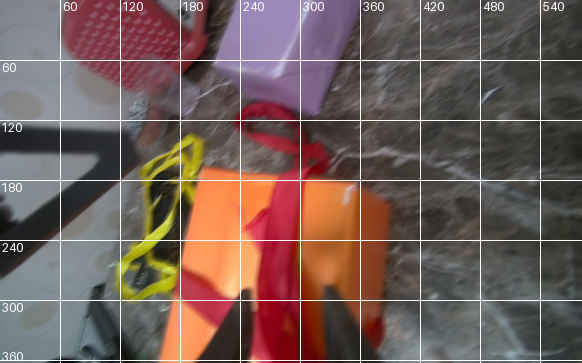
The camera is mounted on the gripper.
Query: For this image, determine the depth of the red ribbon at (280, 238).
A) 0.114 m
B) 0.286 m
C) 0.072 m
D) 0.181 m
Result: A
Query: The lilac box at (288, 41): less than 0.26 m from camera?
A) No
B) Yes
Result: B
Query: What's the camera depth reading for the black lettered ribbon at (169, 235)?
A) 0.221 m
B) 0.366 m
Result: B
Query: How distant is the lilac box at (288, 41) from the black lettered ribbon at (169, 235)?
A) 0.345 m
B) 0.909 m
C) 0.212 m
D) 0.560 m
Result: A
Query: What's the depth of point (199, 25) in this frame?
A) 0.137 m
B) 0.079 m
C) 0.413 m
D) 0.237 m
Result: C
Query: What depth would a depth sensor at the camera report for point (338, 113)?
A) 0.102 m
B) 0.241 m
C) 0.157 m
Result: B
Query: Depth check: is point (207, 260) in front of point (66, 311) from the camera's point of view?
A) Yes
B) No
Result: A
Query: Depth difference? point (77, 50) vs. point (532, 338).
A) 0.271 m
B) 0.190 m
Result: A
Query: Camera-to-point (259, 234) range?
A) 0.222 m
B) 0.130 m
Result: B
